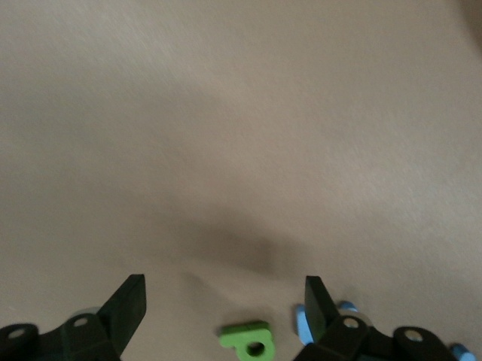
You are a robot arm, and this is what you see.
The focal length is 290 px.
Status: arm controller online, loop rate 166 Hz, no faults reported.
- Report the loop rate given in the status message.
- 166 Hz
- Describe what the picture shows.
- Two black gripper fingers reach in over a plain beige surface, with a small green piece that has a hole in it between them and a blue object partly hidden behind the right finger.
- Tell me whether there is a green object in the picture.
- Yes, there is.
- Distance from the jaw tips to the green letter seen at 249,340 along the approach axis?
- 9 millimeters.
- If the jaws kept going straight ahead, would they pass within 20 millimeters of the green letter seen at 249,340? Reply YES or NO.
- NO.
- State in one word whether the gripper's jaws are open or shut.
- Open
